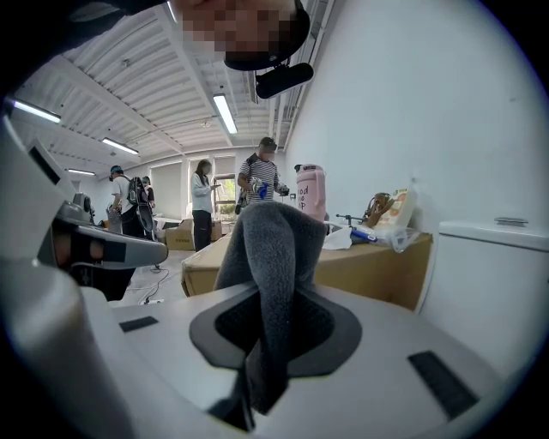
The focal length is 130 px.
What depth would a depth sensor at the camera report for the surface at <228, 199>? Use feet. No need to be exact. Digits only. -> 12
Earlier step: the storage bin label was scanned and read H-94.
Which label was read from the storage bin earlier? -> The storage bin label was read as H-94.
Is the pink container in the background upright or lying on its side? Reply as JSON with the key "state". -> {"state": "upright"}
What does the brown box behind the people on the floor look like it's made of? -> Cardboard
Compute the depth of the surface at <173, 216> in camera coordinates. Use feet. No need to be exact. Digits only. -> 12
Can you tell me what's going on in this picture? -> A dark gripper holds a piece of grey fabric in a bright white room, with several people standing in the background and a table of assorted items nearby.
